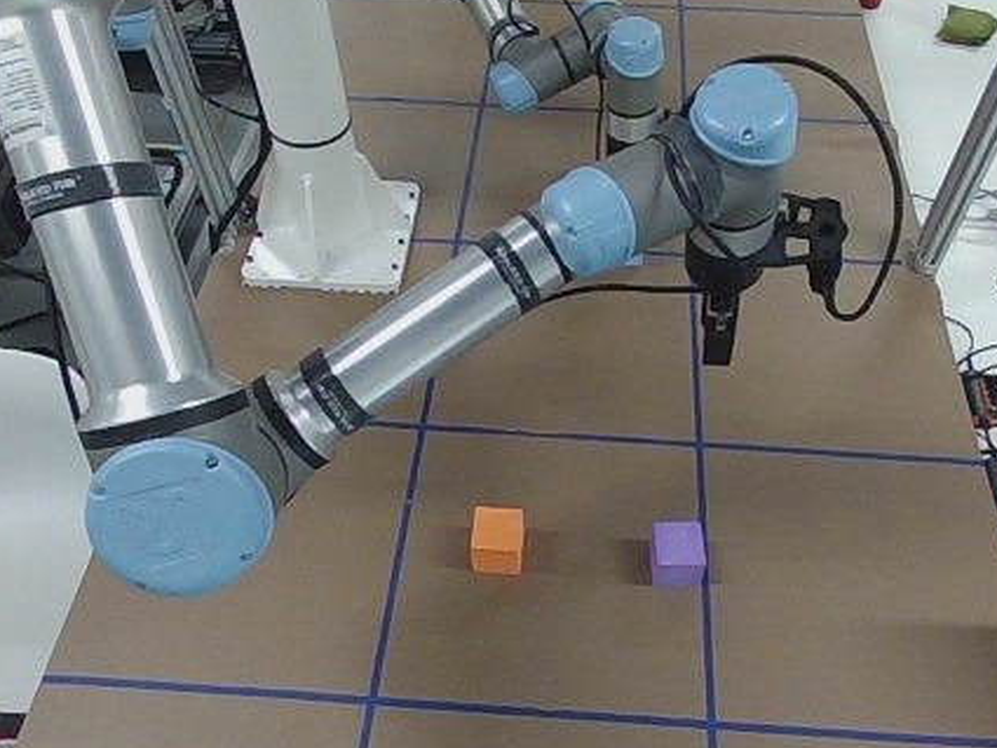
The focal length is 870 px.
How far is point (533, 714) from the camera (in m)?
1.01
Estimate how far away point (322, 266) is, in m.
1.40
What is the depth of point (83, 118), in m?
0.55
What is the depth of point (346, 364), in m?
0.74
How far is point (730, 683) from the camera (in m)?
1.03
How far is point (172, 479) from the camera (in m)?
0.57
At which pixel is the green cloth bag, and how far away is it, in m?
(962, 24), 2.018 m
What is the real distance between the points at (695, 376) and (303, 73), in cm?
69.8
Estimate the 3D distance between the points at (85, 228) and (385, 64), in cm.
139.1
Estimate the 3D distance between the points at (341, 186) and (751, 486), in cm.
77.5
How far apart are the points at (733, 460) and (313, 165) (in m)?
0.76
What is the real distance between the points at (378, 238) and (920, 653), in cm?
103.1
